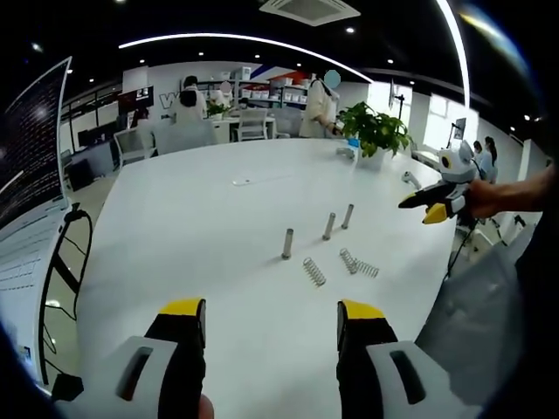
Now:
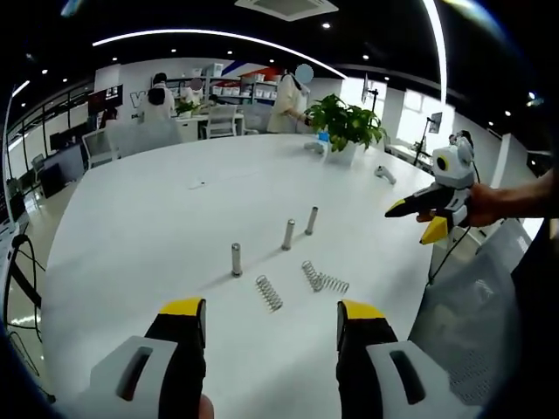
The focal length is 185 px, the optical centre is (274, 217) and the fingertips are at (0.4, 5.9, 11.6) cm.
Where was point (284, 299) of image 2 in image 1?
[326, 278]
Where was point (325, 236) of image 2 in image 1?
[360, 230]
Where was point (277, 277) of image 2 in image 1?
[320, 260]
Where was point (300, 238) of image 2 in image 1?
[337, 231]
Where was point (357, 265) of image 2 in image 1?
[388, 254]
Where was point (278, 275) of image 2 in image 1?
[320, 259]
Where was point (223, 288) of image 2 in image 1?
[272, 269]
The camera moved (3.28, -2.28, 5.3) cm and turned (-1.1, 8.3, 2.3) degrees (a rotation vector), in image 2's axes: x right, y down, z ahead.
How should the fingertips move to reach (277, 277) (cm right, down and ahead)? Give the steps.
Match in image 1: (320, 260)
Lens distortion: small
Corrected for the turn = (320, 260) rotated by (1.1, -8.3, -2.3) degrees = (294, 254)
Parallax in y = 254 - 277 = -23 px
Pixels from centre = 254 - 217 = 37 px
Depth = (focal length * move down - pixels from centre * move ahead) / parallax = (185 * (-2.28) - 37 * 5.3) / (-23) = (-421.8 - 196.1) / (-23) = -617.9 / (-23) = 26.9 cm
Right of the camera ~ 0.4 cm
Down from the camera ~ 9.0 cm
From the fingertips = (right, down, depth) - fingertips = (0.4, 9.0, 26.9) - (0.4, 5.9, 11.6) = (0.0, 3.1, 15.3) cm
Between the fingers? no
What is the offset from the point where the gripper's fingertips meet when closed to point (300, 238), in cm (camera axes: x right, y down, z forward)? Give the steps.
Match in image 1: (337, 231)
Lens distortion: small
Corrected for the turn = (337, 231) rotated by (1.1, -8.3, -2.3) degrees = (309, 225)
Parallax in y = 225 - 238 = -13 px
Pixels from centre = 225 - 217 = 8 px
Depth = (focal length * move down - pixels from centre * move ahead) / parallax = (185 * (-2.28) - 8 * 5.3) / (-13) = (-421.8 - 42.4) / (-13) = -464.2 / (-13) = 35.7 cm
Right of the camera ~ 4.9 cm
Down from the camera ~ 4.2 cm
From the fingertips = (right, down, depth) - fingertips = (4.9, 4.2, 35.7) - (0.4, 5.9, 11.6) = (4.5, -1.7, 24.1) cm
Between the fingers? no
